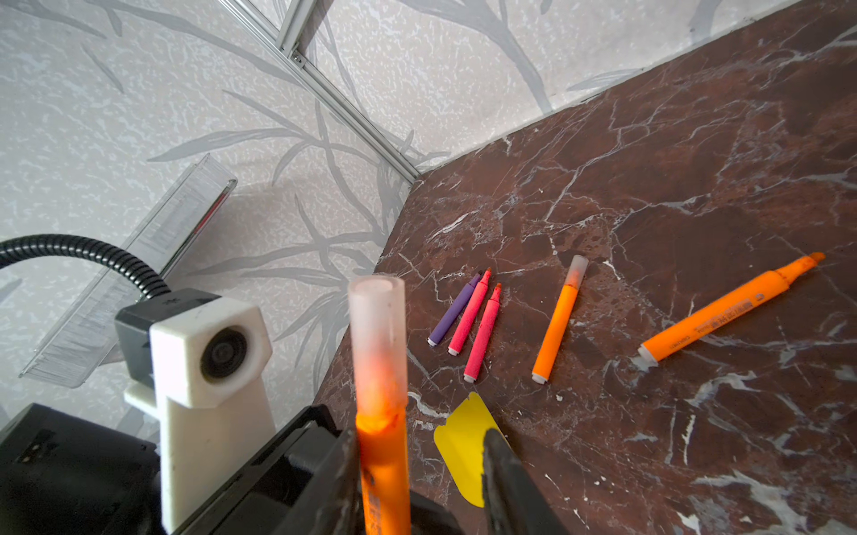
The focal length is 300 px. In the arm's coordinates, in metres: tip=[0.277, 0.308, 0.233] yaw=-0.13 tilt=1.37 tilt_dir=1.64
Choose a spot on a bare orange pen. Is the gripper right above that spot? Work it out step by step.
Bare orange pen: pixel (728, 310)
Going straight down, the gripper lands at: (413, 441)
Error right in the image: about 0.113 m
Error up in the image: about 0.103 m
Image right, in the arm's axes = (cos(yaw), sin(yaw)) = (cos(-0.13), sin(-0.13)) = (0.992, -0.130)
Image up, in the arm's axes = (-sin(yaw), cos(yaw)) = (0.130, 0.992)
Move = error right * image right + error up * image up = 0.113 * (0.992, -0.130) + 0.103 * (0.130, 0.992) = (0.125, 0.087) m
Goal = tip + move = (0.277, 0.308) + (0.125, 0.087) = (0.402, 0.395) m
Length of the move = sqrt(0.125^2 + 0.087^2) = 0.152 m
Lined up (within 0.02 m)? 0.152 >= 0.02, so no
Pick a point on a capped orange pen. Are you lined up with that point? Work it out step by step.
Capped orange pen: pixel (556, 324)
Going straight down, the gripper lands at: (413, 441)
Error right in the image: about -0.002 m
Error up in the image: about 0.152 m
Image right, in the arm's axes = (cos(yaw), sin(yaw)) = (cos(-0.13), sin(-0.13)) = (0.992, -0.130)
Image up, in the arm's axes = (-sin(yaw), cos(yaw)) = (0.130, 0.992)
Move = error right * image right + error up * image up = -0.002 * (0.992, -0.130) + 0.152 * (0.130, 0.992) = (0.018, 0.151) m
Goal = tip + move = (0.277, 0.308) + (0.018, 0.151) = (0.295, 0.459) m
Length of the move = sqrt(0.018^2 + 0.151^2) = 0.152 m
Lined up (within 0.02 m)? 0.152 >= 0.02, so no
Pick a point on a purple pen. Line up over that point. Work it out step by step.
Purple pen: pixel (454, 308)
Going straight down, the gripper lands at: (413, 441)
Error right in the image: about -0.123 m (as if seen from straight overhead; perspective puts the point's pixel right of the landing spot)
Error up in the image: about 0.243 m
Image right, in the arm's axes = (cos(yaw), sin(yaw)) = (cos(-0.13), sin(-0.13)) = (0.992, -0.130)
Image up, in the arm's axes = (-sin(yaw), cos(yaw)) = (0.130, 0.992)
Move = error right * image right + error up * image up = -0.123 * (0.992, -0.130) + 0.243 * (0.130, 0.992) = (-0.090, 0.257) m
Goal = tip + move = (0.277, 0.308) + (-0.090, 0.257) = (0.187, 0.565) m
Length of the move = sqrt((-0.090)^2 + 0.257^2) = 0.272 m
Lined up before the move (within 0.02 m)? 0.272 >= 0.02, so no
